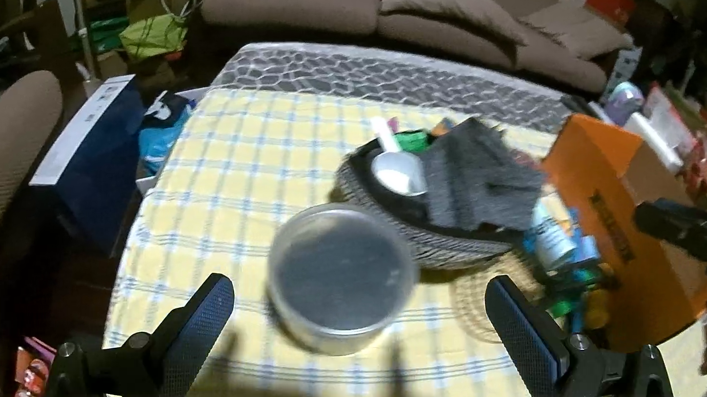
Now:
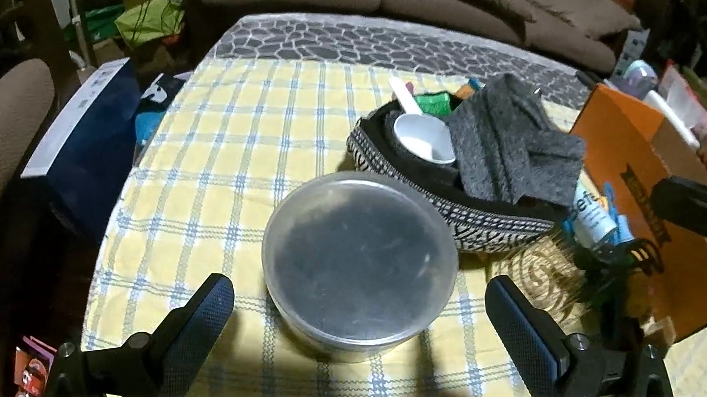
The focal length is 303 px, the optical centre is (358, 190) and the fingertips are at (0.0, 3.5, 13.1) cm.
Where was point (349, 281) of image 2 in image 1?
[336, 287]
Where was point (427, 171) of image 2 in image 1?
[398, 202]
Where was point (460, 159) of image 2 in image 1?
[428, 191]
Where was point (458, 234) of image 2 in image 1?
[421, 254]
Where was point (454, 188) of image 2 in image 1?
[419, 216]
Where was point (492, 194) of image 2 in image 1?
[453, 221]
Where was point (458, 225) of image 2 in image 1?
[422, 247]
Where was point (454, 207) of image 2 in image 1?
[419, 231]
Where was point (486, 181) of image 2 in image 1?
[449, 210]
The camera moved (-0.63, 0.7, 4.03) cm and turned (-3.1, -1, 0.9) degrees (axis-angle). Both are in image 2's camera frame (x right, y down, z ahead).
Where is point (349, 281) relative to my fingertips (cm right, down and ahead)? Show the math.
Match in image 1: (336, 287)
Lens distortion: too large to triangulate
Depth by eye ≈ 11.8 cm
Right of the camera ≈ -0.4 cm
Down from the camera ≈ 3.7 cm
Offset = (right, down, depth) - fingertips = (-0.4, 3.7, 11.8) - (0.0, 3.5, 13.1) = (-0.4, 0.2, -1.3) cm
Between the fingers? yes
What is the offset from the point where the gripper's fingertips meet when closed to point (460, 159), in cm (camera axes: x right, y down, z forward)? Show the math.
Match in image 1: (428, 191)
Lens distortion: too large to triangulate
Depth by eye ≈ 17.5 cm
Right of the camera ≈ 6.1 cm
Down from the camera ≈ -1.9 cm
Offset = (right, down, depth) - fingertips = (6.1, -1.9, 17.5) - (0.0, 3.5, 13.1) = (6.1, -5.4, 4.4) cm
Between the fingers? no
